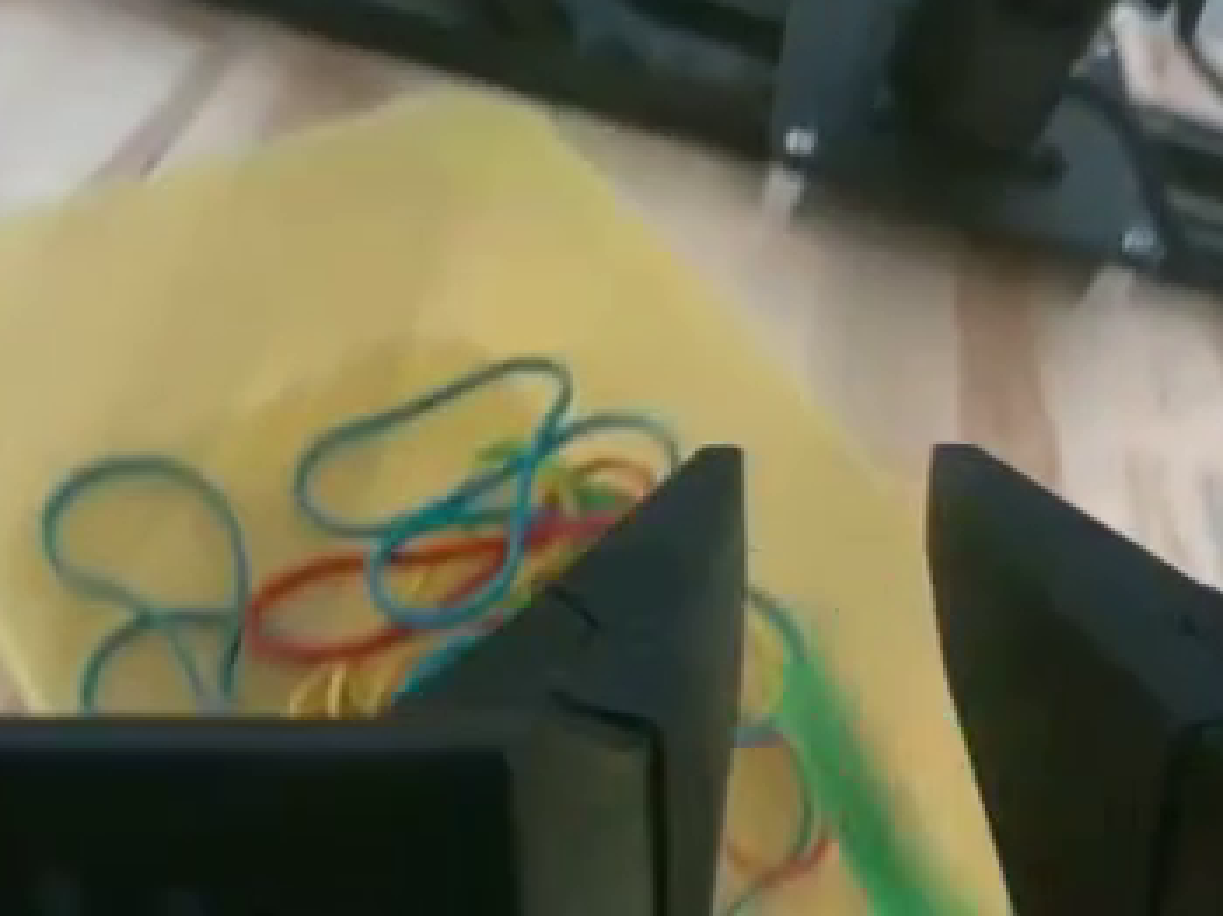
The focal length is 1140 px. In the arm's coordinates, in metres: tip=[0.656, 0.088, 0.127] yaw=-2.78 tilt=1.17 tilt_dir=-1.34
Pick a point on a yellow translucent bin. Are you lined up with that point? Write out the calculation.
Yellow translucent bin: pixel (134, 323)
Where the gripper would land if lowered straight down: below the image
Error right in the image ≈ -0.099 m
Error up in the image ≈ 0.082 m
Image right, in the arm's axes = (cos(yaw), sin(yaw)) = (cos(-2.78), sin(-2.78)) = (-0.935, -0.354)
Image up, in the arm's axes = (-sin(yaw), cos(yaw)) = (0.354, -0.935)
Move = error right · image right + error up · image up = -0.099 · (-0.935, -0.354) + 0.082 · (0.354, -0.935) = (0.122, -0.042) m
Target = tip + move = (0.656, 0.088) + (0.122, -0.042) = (0.778, 0.046) m
Distance to move = √(0.122² + (-0.042)²) = 0.129 m
Lined up (within 0.02 m)? 0.129 ≥ 0.02, so no
